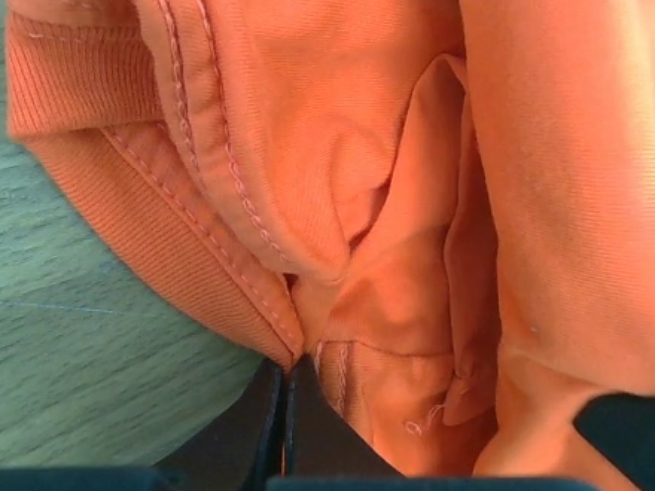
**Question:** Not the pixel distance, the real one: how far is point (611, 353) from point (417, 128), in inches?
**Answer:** approximately 2.5 inches

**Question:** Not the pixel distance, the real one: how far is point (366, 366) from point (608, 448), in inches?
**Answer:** approximately 2.2 inches

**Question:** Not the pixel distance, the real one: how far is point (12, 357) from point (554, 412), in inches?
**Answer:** approximately 4.4 inches

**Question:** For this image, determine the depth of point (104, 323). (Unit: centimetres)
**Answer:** approximately 12.4 centimetres

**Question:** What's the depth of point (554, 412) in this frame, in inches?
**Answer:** approximately 4.6 inches

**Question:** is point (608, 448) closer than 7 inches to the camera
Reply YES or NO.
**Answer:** YES

